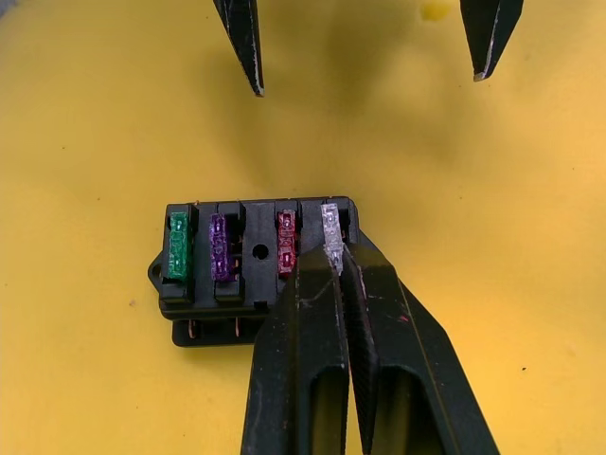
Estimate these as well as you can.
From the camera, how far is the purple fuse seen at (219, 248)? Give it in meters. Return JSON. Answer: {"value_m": 0.122}
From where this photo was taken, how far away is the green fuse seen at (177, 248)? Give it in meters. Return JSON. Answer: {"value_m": 0.121}
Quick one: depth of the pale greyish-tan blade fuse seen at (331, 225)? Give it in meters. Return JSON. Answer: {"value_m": 0.108}
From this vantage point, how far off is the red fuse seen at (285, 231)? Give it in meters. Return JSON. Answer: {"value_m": 0.124}
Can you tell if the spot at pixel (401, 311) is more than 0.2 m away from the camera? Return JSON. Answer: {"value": false}
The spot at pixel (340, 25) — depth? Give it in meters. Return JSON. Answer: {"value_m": 0.173}
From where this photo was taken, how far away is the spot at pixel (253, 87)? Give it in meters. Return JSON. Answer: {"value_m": 0.129}
